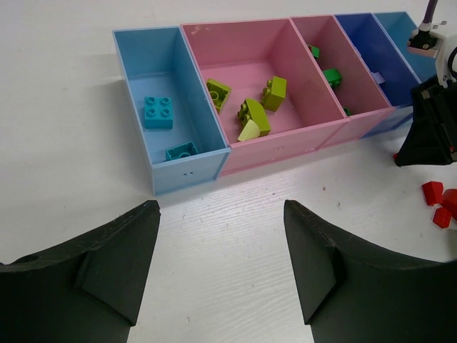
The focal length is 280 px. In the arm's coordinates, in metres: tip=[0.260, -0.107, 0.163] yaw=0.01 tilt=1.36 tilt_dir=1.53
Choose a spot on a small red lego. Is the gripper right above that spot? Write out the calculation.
Small red lego: pixel (433, 189)
Spot straight below the gripper: (191, 258)
Error right in the image ≈ 0.326 m
Error up in the image ≈ 0.099 m
Image right, in the arm's axes = (cos(yaw), sin(yaw)) = (cos(0.01), sin(0.01)) = (1.000, 0.010)
Image up, in the arm's axes = (-sin(yaw), cos(yaw)) = (-0.010, 1.000)
Move = error right * image right + error up * image up = 0.326 * (1.000, 0.010) + 0.099 * (-0.010, 1.000) = (0.325, 0.102) m
Goal = tip + move = (0.260, -0.107) + (0.325, 0.102) = (0.585, -0.005) m
Length of the move = sqrt(0.325^2 + 0.102^2) = 0.341 m
Lined up (within 0.02 m)? 0.341 >= 0.02, so no
